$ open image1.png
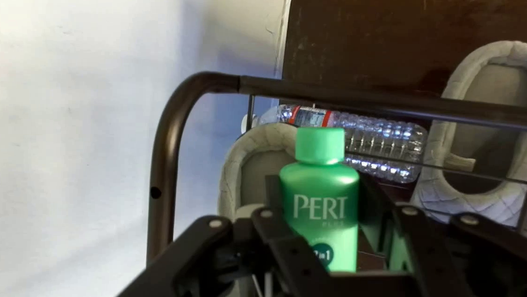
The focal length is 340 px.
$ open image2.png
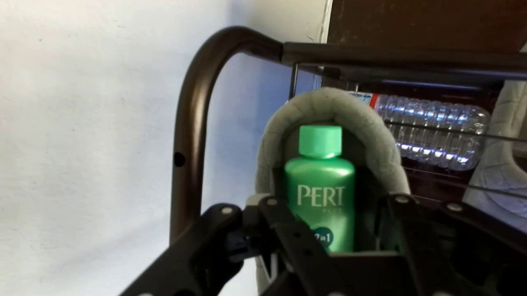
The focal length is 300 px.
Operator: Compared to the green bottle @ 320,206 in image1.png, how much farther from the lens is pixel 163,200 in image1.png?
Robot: Looks like 3 cm.
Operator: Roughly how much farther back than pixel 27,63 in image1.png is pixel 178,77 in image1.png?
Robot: Approximately 30 cm.
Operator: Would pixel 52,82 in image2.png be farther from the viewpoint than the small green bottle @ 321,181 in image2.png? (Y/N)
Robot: Y
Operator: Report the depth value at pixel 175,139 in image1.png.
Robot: Approximately 19 cm.
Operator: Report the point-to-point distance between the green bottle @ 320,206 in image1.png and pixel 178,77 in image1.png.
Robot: Straight line: 62 cm.
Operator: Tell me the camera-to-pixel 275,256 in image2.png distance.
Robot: Estimated at 11 cm.
